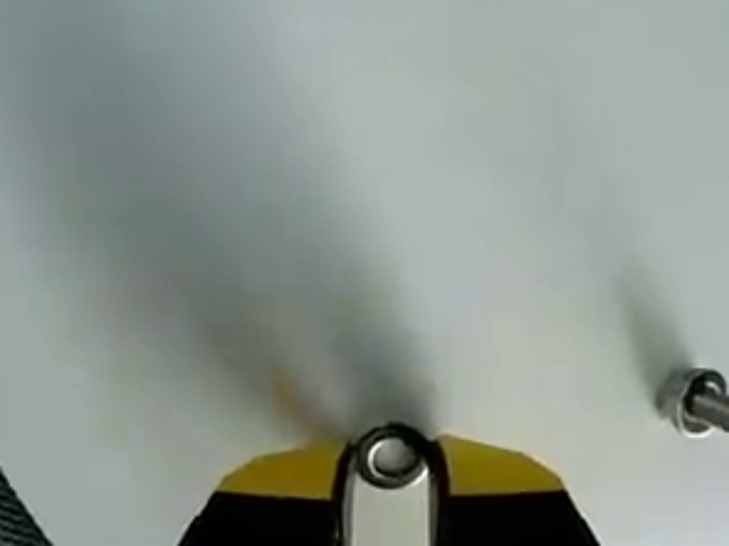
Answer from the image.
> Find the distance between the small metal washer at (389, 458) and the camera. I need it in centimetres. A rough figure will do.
It's about 13 centimetres away.
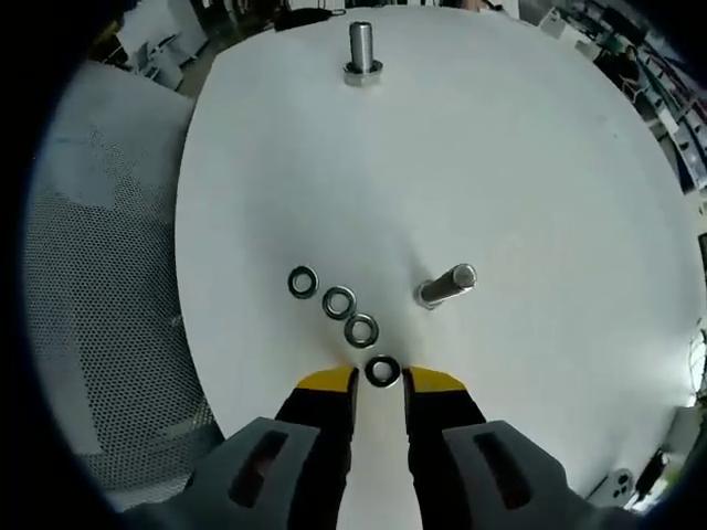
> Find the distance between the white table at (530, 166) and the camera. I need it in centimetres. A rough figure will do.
It's about 15 centimetres away.
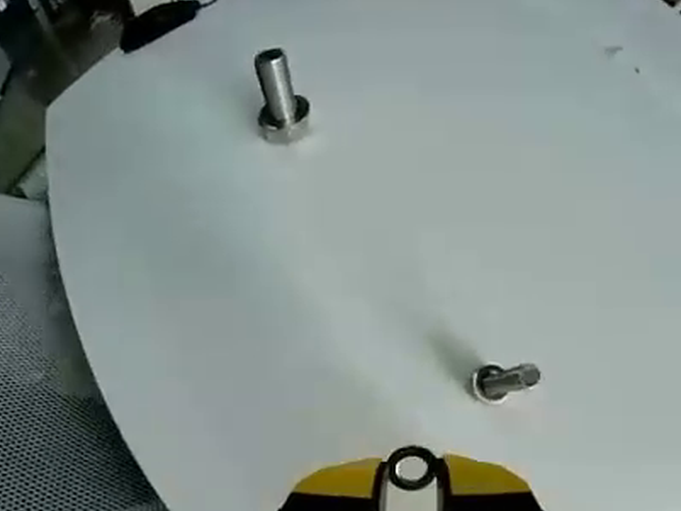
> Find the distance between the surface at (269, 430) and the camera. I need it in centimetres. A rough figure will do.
It's about 17 centimetres away.
